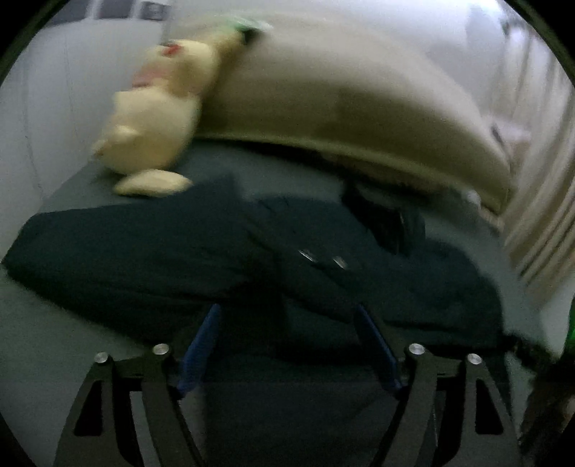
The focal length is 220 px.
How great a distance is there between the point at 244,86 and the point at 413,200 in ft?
1.737

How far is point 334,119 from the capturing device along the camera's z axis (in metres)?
0.416

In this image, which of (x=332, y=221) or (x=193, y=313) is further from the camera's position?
(x=332, y=221)

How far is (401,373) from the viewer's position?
6.3cm

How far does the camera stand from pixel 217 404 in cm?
12.6

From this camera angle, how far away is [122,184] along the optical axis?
0.275 m

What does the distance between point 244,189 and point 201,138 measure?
0.248 m

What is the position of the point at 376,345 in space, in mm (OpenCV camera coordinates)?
(39, 43, 84)

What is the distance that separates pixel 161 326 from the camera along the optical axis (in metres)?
0.148

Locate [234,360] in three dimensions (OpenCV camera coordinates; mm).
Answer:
(-42, 90, 156)

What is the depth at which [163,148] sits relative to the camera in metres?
0.278

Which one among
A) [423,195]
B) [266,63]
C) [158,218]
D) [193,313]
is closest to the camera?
[193,313]

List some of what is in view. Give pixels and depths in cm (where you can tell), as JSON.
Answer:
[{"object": "large dark teal garment", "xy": [144, 252], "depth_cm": 17.5}, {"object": "yellow plush toy", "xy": [155, 119], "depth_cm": 24.1}, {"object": "curtain", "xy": [546, 223]}, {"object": "long beige cushion", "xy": [341, 101], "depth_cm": 38.6}]

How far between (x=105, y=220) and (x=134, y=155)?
0.124m

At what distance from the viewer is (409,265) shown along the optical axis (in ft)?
0.974

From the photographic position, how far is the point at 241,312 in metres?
0.180

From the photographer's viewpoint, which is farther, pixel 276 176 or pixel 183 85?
pixel 276 176

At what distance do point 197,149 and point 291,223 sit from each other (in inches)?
12.18
